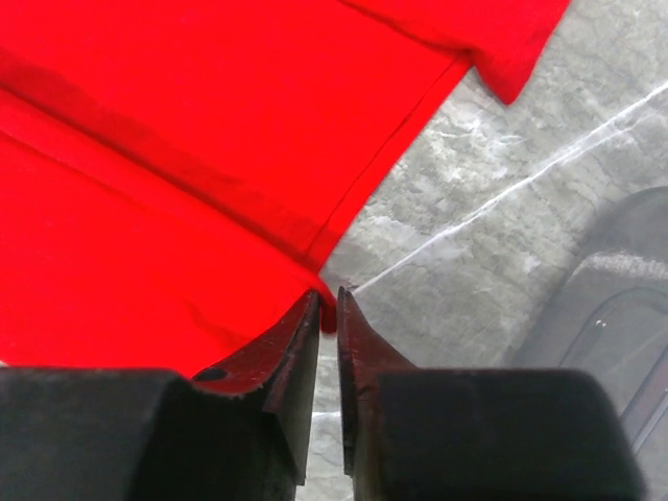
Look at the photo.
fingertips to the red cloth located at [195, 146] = 0.078 m
